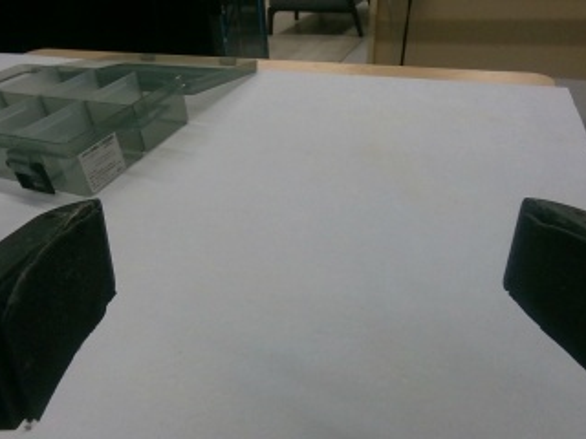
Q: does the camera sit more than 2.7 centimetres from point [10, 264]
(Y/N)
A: Y
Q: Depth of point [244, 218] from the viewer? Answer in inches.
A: 9.4 inches
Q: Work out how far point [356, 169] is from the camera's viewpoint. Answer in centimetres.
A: 27.5 centimetres
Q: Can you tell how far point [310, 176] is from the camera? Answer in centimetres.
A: 27.1 centimetres
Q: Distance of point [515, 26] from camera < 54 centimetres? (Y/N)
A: N
